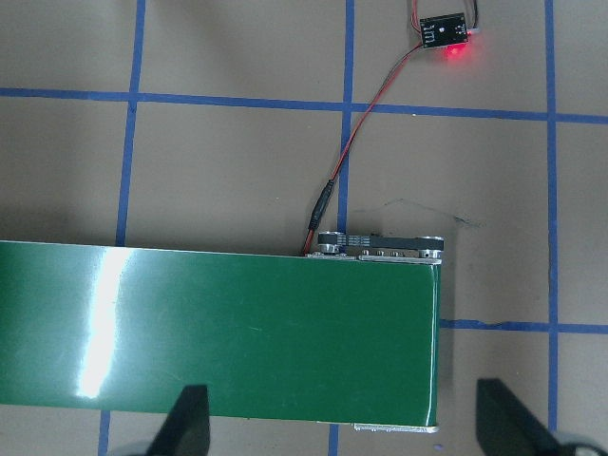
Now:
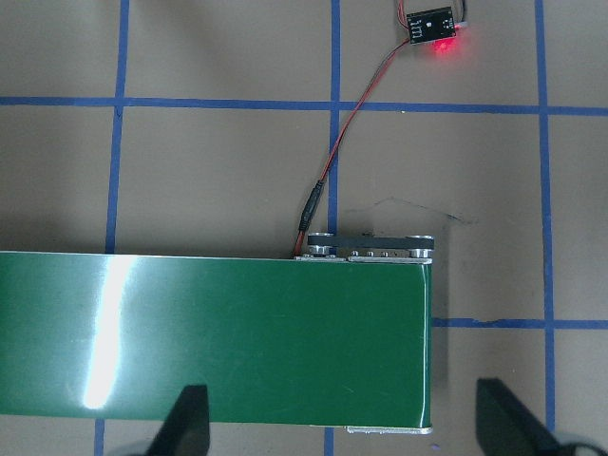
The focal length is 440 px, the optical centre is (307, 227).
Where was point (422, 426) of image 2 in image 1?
[428, 424]
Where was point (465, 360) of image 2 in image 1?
[469, 361]
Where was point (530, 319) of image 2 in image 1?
[535, 322]
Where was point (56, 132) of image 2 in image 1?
[69, 125]
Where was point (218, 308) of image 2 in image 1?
[228, 303]
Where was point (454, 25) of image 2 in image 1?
[466, 31]
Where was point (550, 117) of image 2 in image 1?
[558, 124]
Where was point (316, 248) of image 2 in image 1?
[327, 246]
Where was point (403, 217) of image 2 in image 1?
[411, 218]
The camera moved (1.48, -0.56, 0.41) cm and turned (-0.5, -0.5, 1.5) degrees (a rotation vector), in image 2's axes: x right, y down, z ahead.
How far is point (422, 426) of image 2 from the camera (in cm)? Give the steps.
Match in image 1: (428, 424)
Lens distortion: small
Without the rotation = (428, 424) rotated by (0.5, 0.5, -1.5) degrees = (437, 417)
Shift in x = 437 - 422 = 15 px
Pixels from centre = 437 - 307 = 130 px
Depth = (focal length * move right - pixels from centre * move ahead) / shift = (440 * 1.48 - 130 * 0.41) / 15 = (651.2 - 53.3) / 15 = 597.9 / 15 = 39.9 cm
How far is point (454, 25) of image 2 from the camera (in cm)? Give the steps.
Match in image 1: (466, 31)
Lens distortion: small
Without the rotation = (466, 31) rotated by (0.5, 0.5, -1.5) degrees = (466, 22)
Shift in x = 466 - 454 = 12 px
Pixels from centre = 466 - 307 = 159 px
Depth = (focal length * move right - pixels from centre * move ahead) / shift = (440 * 1.48 - 159 * 0.41) / 12 = (651.2 - 65.19) / 12 = 586.01 / 12 = 48.8 cm
